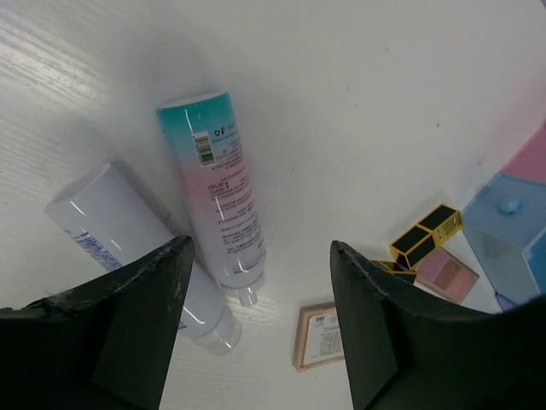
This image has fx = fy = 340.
If the arm slides the teal-and-pink tube near (223,183) to the left in the image, does that move it away from or toward the white tube near (137,248)?
[A] toward
[B] away from
[A] toward
Someone faces the lens and wants the teal-and-pink tube near (223,183). Starting from the white tube near (137,248), which way should they reach, their left or right?
[A] left
[B] right
[A] left
